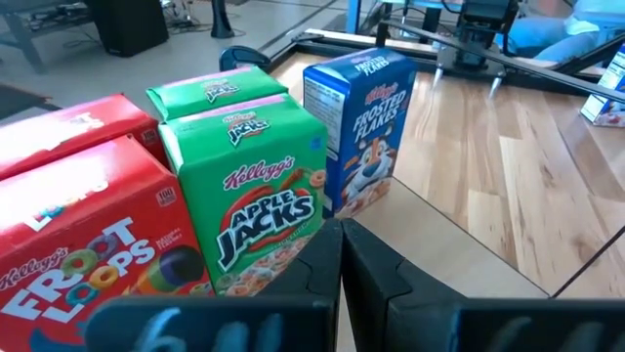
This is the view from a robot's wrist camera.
Q: Of the green box at pixel x=256, y=171 and the spot at x=45, y=176, is the latter farther from the camera? Write 1 for yes and 0 for no.
A: 0
Q: Of the spot at x=213, y=284 and the spot at x=58, y=196, is the latter farther from the camera? Write 1 for yes and 0 for no.
A: 0
Q: What depth does the camera see the spot at x=295, y=161 at? (Unit: inches)
A: 6.2 inches.
Q: How far do you reckon the green box at pixel x=256, y=171 is from the spot at x=219, y=242? (Unit: inches)
A: 1.7 inches.
Q: How far does the camera sit from the spot at x=219, y=242? (Unit: inches)
A: 6.3 inches.
Q: Along the viewing direction, how far away is the spot at x=320, y=126? (Unit: inches)
A: 6.0 inches.
